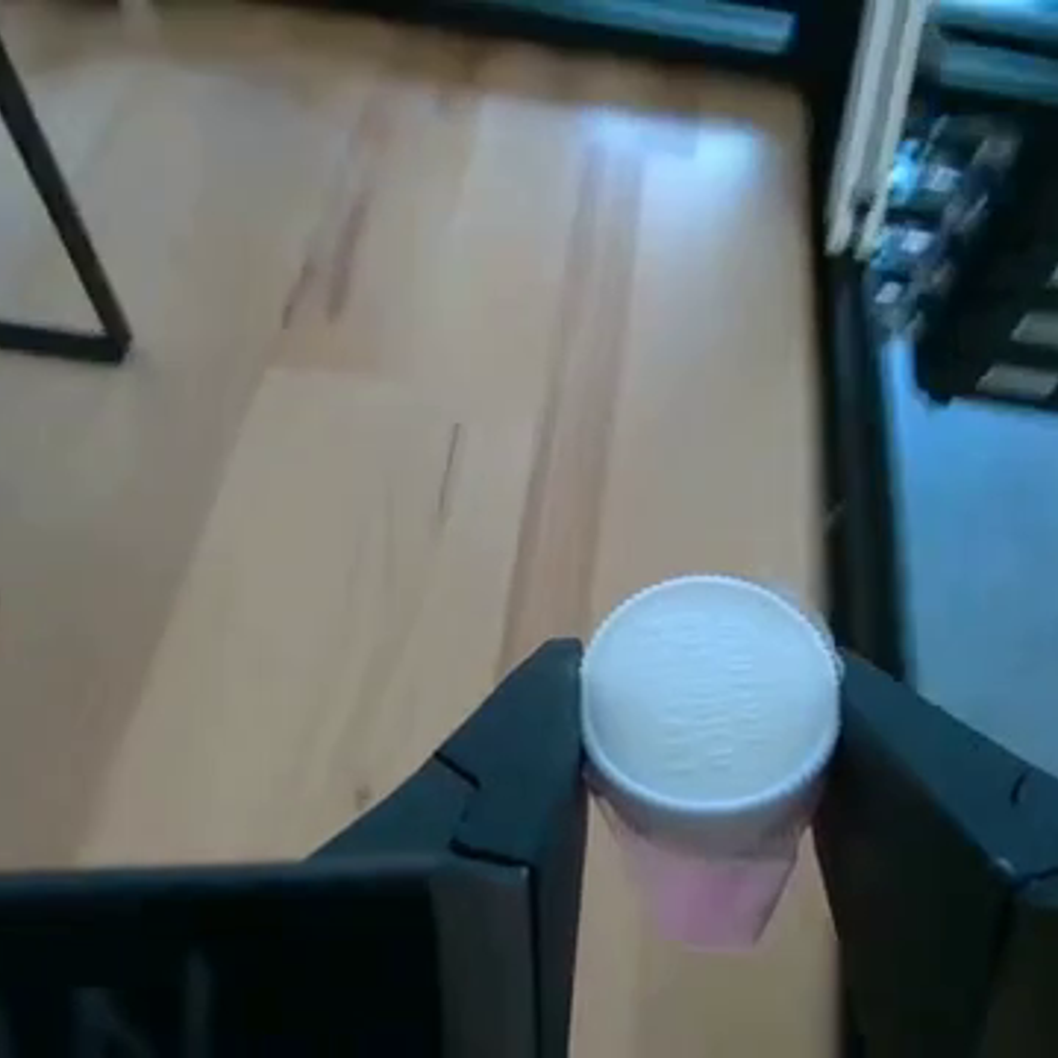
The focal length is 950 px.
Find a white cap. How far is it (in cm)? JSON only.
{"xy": [706, 697], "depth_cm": 9.4}
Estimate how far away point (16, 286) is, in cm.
32.2
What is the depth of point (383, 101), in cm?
40.2
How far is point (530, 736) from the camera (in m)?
0.081
